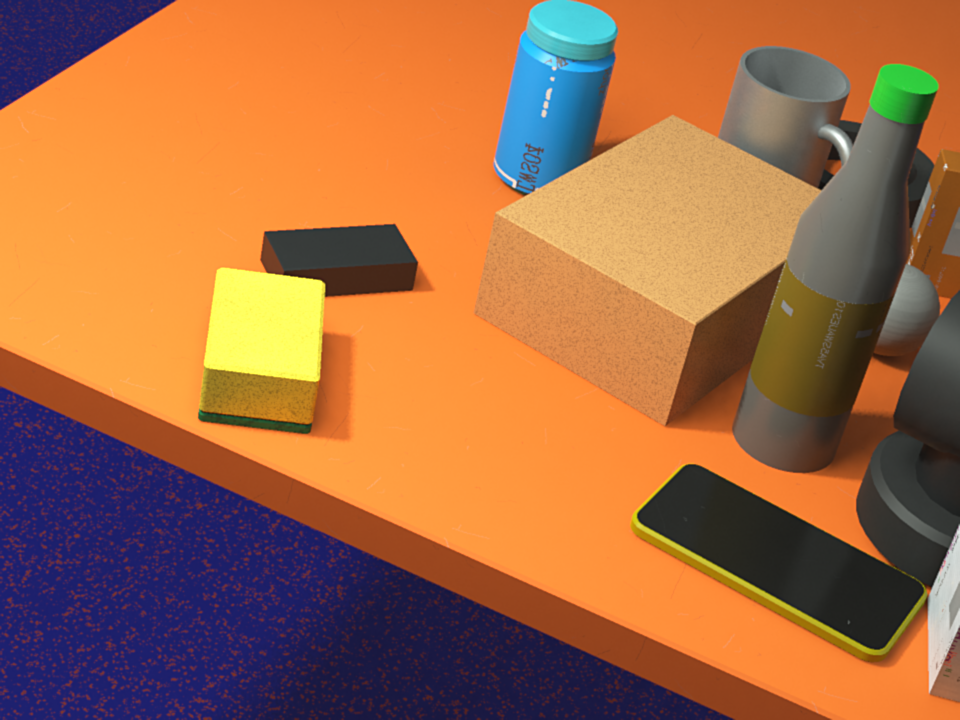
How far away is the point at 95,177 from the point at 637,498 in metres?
0.399

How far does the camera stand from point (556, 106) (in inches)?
47.99

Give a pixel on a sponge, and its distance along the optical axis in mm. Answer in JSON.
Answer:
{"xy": [263, 351], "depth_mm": 1016}

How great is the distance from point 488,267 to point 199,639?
1.023 metres

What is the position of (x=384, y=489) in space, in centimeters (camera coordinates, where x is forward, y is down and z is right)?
(100.3, 6.7, -4.9)

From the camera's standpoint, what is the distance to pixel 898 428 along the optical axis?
1017 mm

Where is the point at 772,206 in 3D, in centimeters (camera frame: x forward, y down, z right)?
(116.6, -9.2, 17.5)

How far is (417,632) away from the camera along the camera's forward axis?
2107 mm

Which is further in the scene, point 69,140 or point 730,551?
point 69,140

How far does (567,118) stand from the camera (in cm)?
122.4

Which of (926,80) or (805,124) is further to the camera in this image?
(805,124)

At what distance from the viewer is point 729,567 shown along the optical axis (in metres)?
0.990

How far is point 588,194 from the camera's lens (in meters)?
1.139

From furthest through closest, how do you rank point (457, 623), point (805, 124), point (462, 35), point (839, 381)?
point (457, 623), point (462, 35), point (805, 124), point (839, 381)

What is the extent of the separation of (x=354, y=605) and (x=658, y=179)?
105.5 centimetres

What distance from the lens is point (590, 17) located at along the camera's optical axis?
1224 millimetres

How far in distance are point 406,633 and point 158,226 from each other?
1.020 meters

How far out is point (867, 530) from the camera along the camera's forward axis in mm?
1037
